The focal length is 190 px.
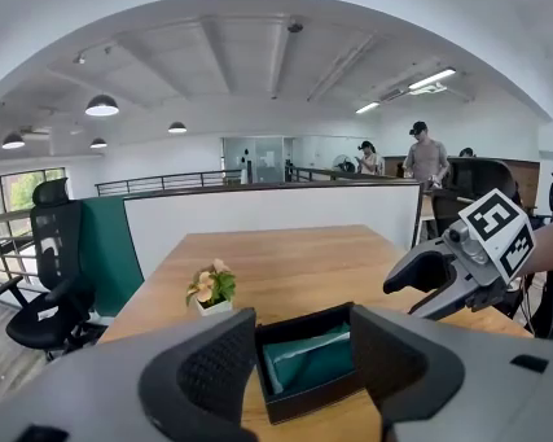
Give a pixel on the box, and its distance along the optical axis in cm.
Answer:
(307, 360), 24.8 cm

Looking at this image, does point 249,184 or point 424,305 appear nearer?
point 424,305

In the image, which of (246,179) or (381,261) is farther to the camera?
(246,179)

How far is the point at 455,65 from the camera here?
7.369 ft

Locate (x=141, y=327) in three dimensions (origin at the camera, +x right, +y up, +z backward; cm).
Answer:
(-33.2, -25.9, -40.6)

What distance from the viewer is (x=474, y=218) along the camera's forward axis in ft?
0.562

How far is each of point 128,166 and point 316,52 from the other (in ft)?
22.044

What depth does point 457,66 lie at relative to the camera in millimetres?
2233

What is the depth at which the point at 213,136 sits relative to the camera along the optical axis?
585.1 centimetres

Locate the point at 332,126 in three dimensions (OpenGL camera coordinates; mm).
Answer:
(1779, 3104, -5788)

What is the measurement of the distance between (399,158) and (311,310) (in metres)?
6.286

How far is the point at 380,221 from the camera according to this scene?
1.117m

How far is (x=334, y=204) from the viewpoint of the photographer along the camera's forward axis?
105.7cm

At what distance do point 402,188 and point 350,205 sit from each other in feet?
1.235

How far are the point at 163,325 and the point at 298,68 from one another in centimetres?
546.9

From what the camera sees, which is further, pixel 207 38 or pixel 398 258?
pixel 207 38

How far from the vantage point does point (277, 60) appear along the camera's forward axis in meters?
3.508

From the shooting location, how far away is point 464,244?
0.590 feet
